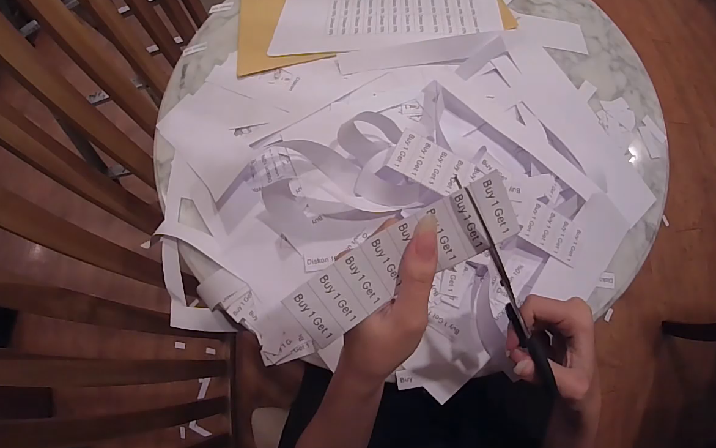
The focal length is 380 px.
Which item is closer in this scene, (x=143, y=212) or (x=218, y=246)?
(x=218, y=246)

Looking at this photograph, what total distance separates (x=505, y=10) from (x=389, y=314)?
0.445 metres

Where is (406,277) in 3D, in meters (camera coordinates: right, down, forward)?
(0.027, 0.030, 0.207)

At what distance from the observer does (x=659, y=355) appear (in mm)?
837

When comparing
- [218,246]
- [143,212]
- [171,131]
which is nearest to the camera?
[218,246]

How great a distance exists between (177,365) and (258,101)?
55.7 centimetres

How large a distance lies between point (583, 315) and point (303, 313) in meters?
0.191

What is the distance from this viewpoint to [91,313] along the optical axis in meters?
0.509

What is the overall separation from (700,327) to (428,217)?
4.286ft

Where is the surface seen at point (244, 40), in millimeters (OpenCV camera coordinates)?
(-156, -251, 461)

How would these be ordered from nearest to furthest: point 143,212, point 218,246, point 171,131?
point 218,246 < point 171,131 < point 143,212

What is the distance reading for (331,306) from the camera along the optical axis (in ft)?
0.672

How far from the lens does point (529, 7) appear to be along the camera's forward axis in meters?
0.434

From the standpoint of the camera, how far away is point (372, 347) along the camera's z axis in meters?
0.219

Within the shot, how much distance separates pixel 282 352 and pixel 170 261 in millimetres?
166

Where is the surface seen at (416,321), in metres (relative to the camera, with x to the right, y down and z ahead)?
(0.033, 0.055, 0.210)

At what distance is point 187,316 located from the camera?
39.7cm

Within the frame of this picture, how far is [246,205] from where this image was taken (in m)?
0.377

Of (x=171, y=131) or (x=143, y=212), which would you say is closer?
(x=171, y=131)

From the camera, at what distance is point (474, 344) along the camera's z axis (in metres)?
0.322

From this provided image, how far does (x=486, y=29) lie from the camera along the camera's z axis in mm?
422

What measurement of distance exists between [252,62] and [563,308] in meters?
0.442
